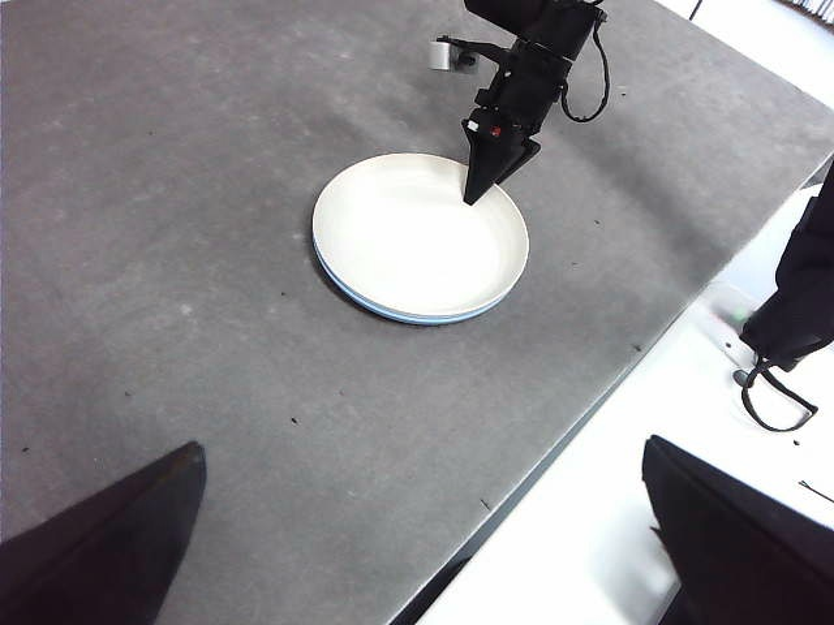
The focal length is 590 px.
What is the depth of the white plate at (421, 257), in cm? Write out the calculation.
True size ≈ 20.2 cm
Opposite edges: (314, 212), (524, 264)
Size in pixels = √((524 − 314)² + (264 − 212)²) = 216 px
Depth = focal length × true size / size in pixels = 590 × 20.2 / 216 = 55.2 cm
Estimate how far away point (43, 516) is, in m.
0.387
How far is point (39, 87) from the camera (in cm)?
61.3
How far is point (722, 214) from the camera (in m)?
0.689
